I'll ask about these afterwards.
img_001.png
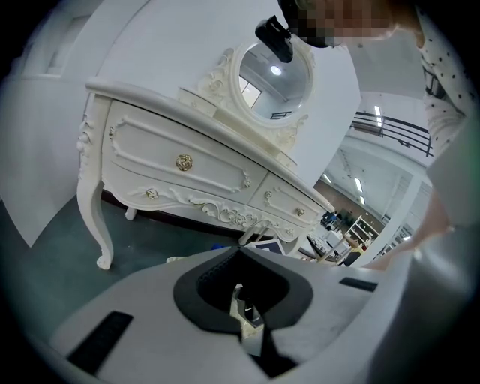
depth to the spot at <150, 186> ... 0.200 m
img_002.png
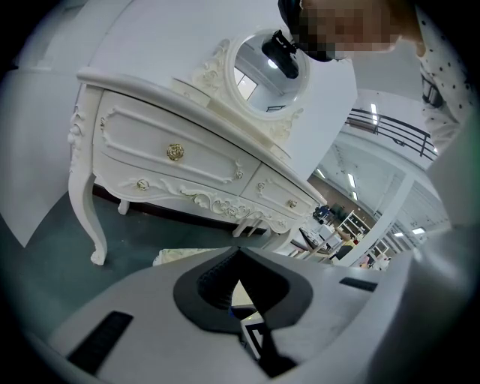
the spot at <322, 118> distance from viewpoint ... 0.685 m
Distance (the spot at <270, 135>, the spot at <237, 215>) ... 0.526 m
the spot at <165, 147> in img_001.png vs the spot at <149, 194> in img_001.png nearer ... the spot at <165, 147> in img_001.png
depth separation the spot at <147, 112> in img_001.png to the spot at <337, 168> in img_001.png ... 3.645 m
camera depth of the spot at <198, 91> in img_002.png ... 0.319 m
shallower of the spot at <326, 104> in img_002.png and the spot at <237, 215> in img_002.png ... the spot at <237, 215> in img_002.png
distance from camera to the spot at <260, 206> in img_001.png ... 0.344 m
